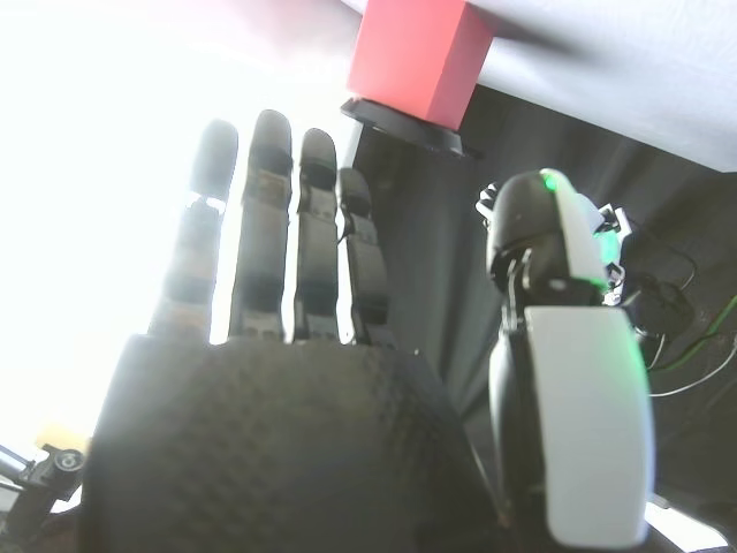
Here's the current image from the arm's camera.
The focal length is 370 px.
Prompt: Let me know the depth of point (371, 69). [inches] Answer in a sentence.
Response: Relative to the camera, point (371, 69) sits at a depth of 13.4 in.

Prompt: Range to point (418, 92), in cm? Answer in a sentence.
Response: Point (418, 92) sits 32.0 cm from the camera.

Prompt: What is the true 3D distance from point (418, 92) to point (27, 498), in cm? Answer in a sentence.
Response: Between point (418, 92) and point (27, 498), the distance is 48.1 cm.

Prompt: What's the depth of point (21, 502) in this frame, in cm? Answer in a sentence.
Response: From where the picture was taken, point (21, 502) is about 28.6 cm away.

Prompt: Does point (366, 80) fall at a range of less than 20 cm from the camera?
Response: no

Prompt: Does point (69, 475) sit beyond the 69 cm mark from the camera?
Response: no

